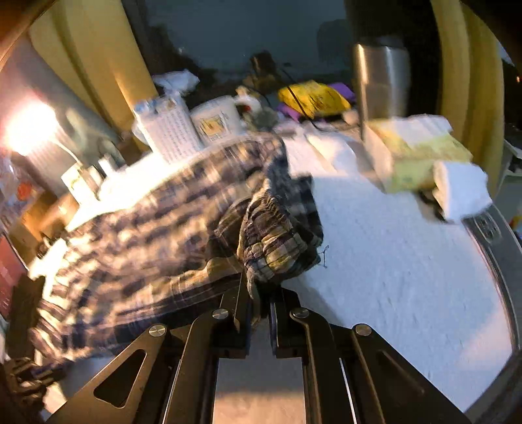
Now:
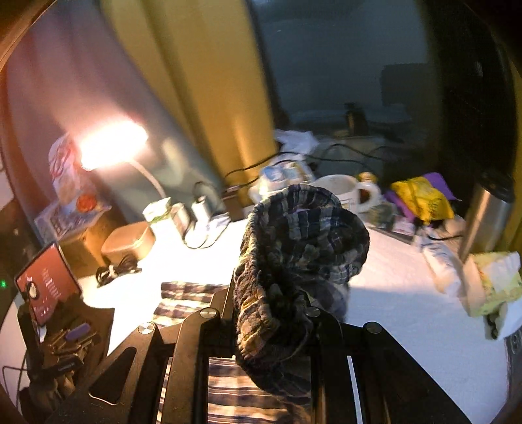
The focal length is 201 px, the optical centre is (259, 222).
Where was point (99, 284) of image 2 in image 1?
[40, 258]
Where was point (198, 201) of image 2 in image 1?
[103, 157]
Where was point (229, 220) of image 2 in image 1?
[126, 166]
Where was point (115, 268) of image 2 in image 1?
[49, 239]
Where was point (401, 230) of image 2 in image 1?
[283, 129]
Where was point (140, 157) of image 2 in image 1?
[56, 133]
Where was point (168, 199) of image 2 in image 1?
[81, 164]
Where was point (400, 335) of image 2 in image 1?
hidden
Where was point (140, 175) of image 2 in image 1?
[58, 148]
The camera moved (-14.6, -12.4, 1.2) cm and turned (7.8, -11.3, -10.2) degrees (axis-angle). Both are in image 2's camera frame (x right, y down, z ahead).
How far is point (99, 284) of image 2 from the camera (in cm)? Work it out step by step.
In image 1: (40, 258)
Lens distortion: too large to triangulate
Estimated depth: about 40.8 cm
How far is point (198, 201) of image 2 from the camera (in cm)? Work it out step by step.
In image 1: (103, 157)
Lens distortion: too large to triangulate
Estimated depth: about 47.6 cm
